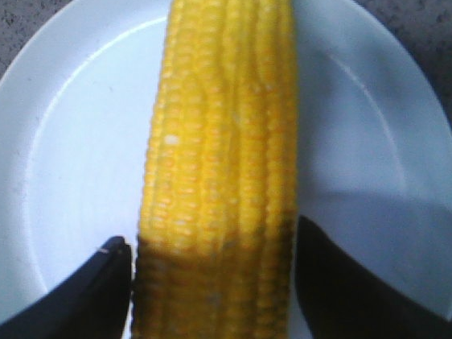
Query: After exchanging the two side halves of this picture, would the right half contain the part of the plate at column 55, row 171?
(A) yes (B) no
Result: A
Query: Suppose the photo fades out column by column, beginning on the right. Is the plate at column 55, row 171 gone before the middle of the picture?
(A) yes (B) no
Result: B
